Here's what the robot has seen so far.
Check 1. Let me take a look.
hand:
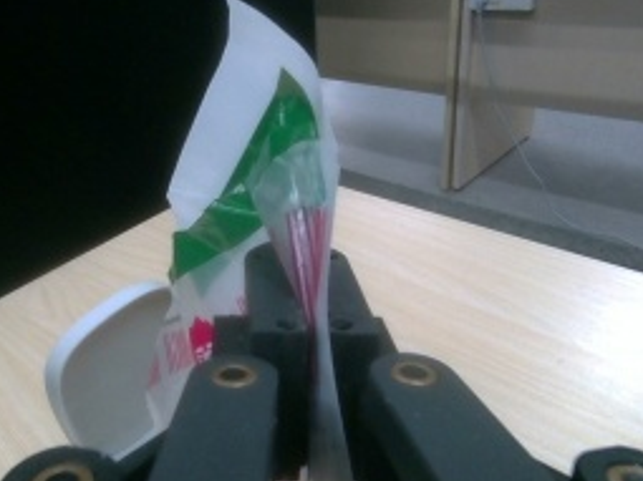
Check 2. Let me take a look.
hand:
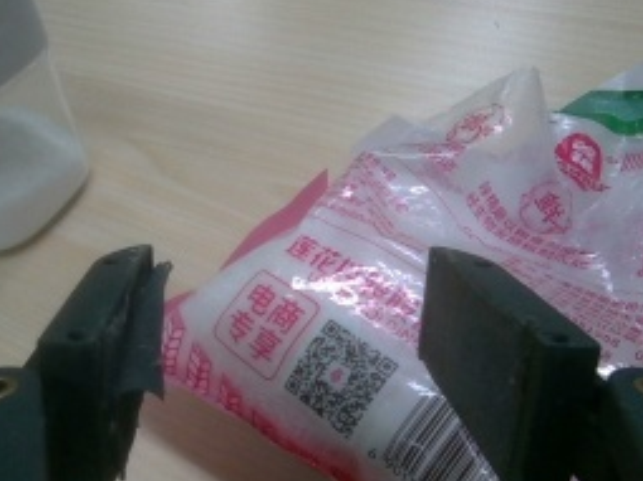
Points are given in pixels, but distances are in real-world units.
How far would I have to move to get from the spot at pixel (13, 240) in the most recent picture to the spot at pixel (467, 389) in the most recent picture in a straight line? ~0.19 metres
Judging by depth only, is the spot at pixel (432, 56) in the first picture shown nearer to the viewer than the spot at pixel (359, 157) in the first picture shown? yes
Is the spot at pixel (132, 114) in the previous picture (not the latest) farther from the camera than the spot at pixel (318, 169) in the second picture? yes
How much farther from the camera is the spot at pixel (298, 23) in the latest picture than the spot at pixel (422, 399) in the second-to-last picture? 0.29 metres
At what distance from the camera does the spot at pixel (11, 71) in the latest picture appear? ~0.18 metres
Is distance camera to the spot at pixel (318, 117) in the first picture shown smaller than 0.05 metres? no
